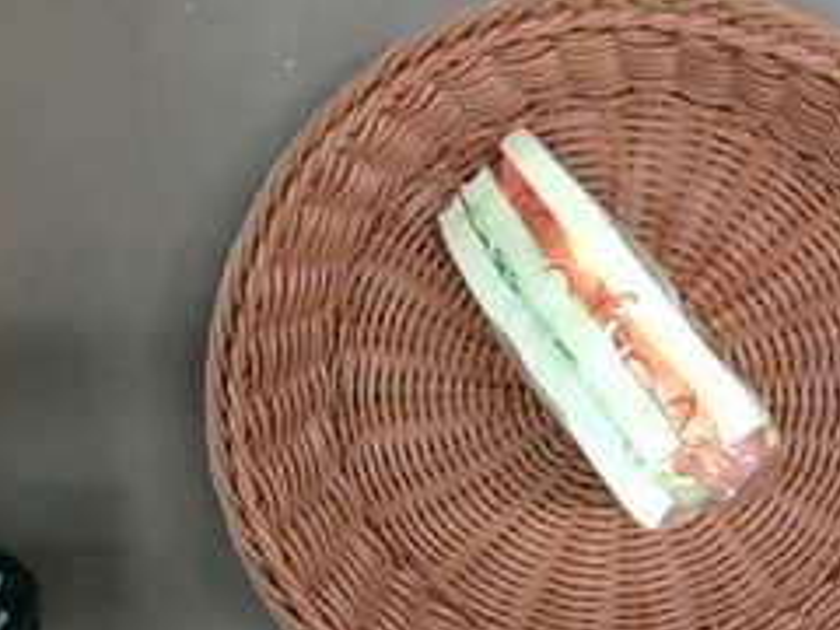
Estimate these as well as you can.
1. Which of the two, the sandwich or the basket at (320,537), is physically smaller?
The sandwich.
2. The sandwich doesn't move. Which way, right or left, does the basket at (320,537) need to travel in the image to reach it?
Right.
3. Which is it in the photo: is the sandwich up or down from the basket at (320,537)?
Up.
